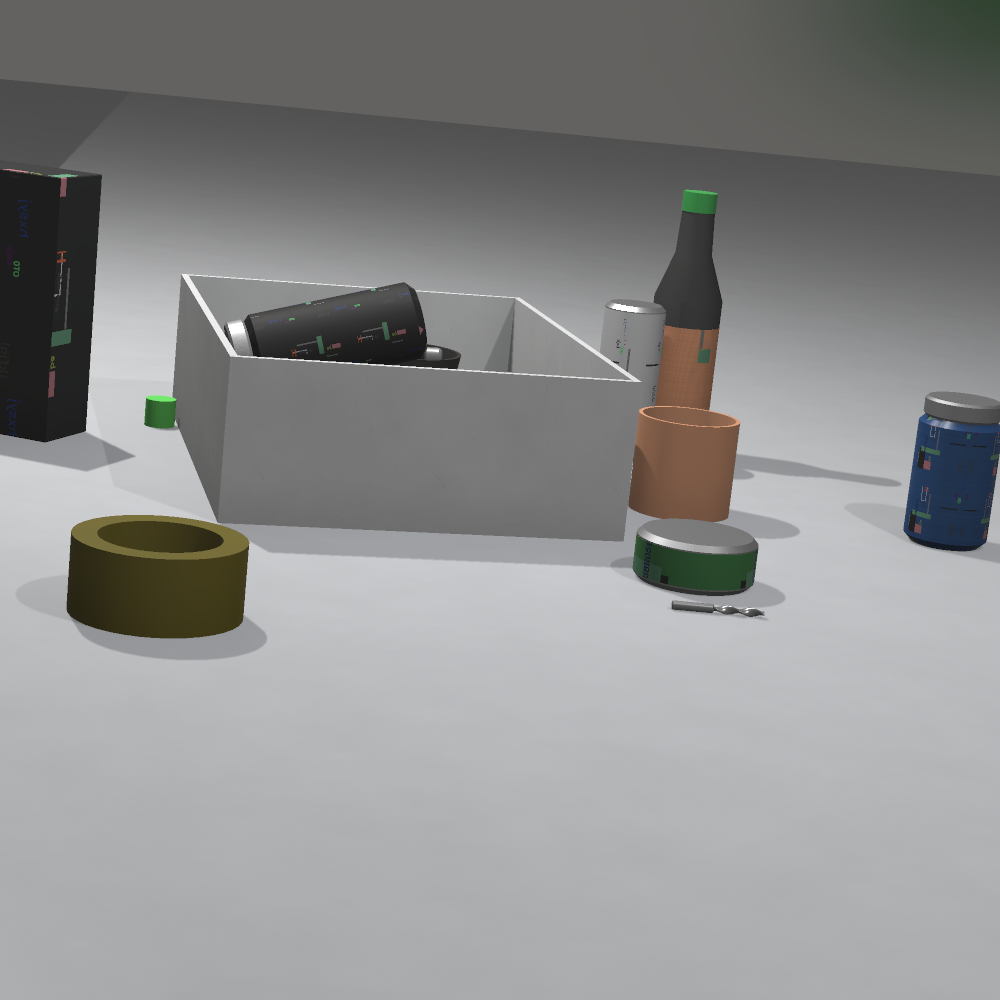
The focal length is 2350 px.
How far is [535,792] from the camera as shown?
118.6cm

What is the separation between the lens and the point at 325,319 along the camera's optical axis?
1.815 meters

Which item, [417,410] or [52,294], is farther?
[52,294]

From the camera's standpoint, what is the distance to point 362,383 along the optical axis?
166.7 cm

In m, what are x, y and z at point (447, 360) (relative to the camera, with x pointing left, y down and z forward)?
(0.043, -0.115, 1.947)

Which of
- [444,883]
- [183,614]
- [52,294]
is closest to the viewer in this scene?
[444,883]

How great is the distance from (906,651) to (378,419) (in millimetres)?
413

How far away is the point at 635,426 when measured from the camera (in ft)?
5.637

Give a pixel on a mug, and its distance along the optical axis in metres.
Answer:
(683, 463), 1.812 metres

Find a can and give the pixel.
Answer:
(695, 557)

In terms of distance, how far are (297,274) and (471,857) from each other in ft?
6.450

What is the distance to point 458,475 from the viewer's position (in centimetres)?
169.8

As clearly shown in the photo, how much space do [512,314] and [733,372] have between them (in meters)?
0.541

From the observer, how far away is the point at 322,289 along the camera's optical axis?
6.709 ft

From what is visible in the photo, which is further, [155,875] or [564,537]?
[564,537]

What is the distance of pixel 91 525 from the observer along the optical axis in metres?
1.430

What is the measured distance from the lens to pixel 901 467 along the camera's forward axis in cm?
213.0

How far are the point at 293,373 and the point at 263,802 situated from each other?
0.573 m

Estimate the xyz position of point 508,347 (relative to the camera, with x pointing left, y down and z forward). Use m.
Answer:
(-0.008, -0.136, 2.093)
